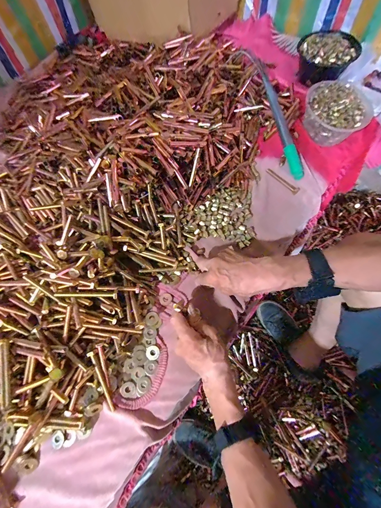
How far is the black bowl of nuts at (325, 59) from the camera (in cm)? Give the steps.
Edges: (296, 50), (361, 50)
True size ≈ 18.6 cm
Size in pixels = 361 − 296 = 65 px
Focal length ≈ 240 px
Distance from the camera = focal length × true size ÷ size in pixels = 240 × 18.6 ÷ 65 = 68.7 cm
